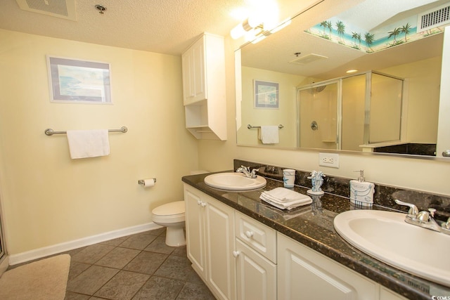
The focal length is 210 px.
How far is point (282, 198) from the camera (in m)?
1.104
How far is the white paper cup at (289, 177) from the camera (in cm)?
143.6
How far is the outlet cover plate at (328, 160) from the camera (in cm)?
130.1
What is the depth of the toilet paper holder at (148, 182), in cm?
261.7
